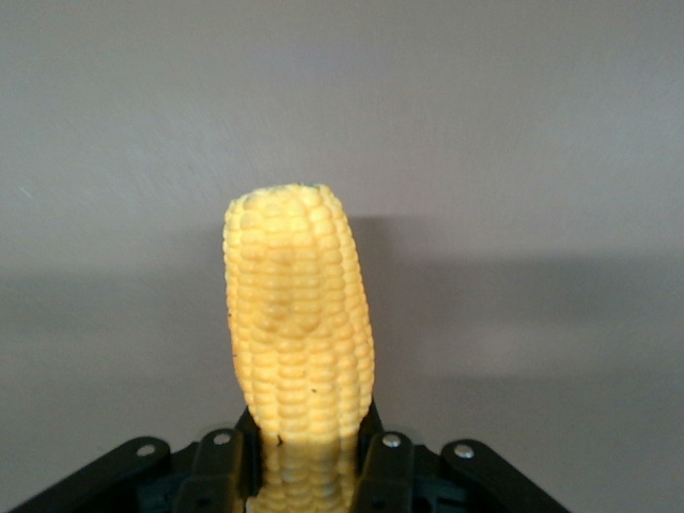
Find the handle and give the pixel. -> Not in frame.
What distance separates the spot at 196,236 from the camera? -> 201 millimeters.
Point to the corn, then give the depth in millimeters. -> 300,321, 118 millimeters
